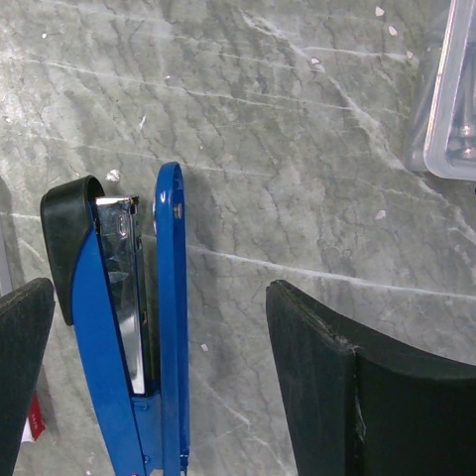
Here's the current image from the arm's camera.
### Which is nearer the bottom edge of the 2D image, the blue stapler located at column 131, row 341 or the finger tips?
The blue stapler located at column 131, row 341 is nearer the bottom of the 2D image than the finger tips.

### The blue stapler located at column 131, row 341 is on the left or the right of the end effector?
Going by the photo, left.

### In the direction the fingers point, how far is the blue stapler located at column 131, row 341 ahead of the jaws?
8 mm or so.

